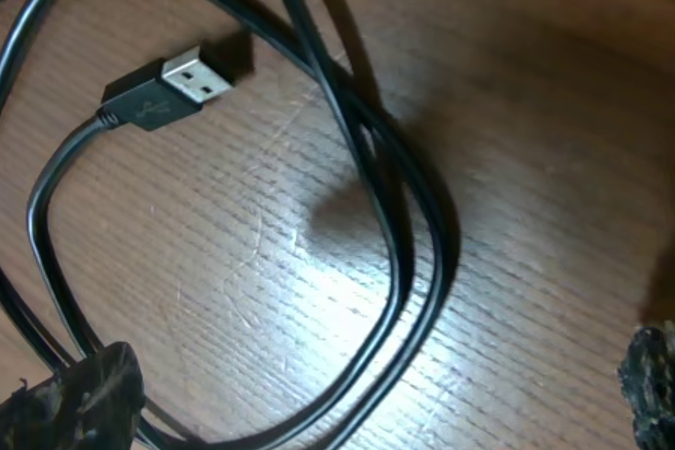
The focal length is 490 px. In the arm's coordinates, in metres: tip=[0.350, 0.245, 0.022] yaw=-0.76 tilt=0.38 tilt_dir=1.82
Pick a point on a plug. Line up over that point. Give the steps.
Plug: pixel (158, 94)
Spot straight below the gripper: (408, 322)
Gap right in the image ≈ -0.061 m
Gap up in the image ≈ 0.055 m
Image right, in the arm's axes = (cos(yaw), sin(yaw)) = (cos(-0.76), sin(-0.76)) = (0.725, -0.689)
Image up, in the arm's axes = (-sin(yaw), cos(yaw)) = (0.689, 0.725)
Move = gap right * image right + gap up * image up = -0.061 * (0.725, -0.689) + 0.055 * (0.689, 0.725) = (-0.006, 0.082) m
Goal = tip + move = (0.350, 0.245) + (-0.006, 0.082) = (0.344, 0.327) m
Length of the move = sqrt((-0.006)^2 + 0.082^2) = 0.082 m
Lined up before the move (within 0.02 m)? 0.082 >= 0.02, so no
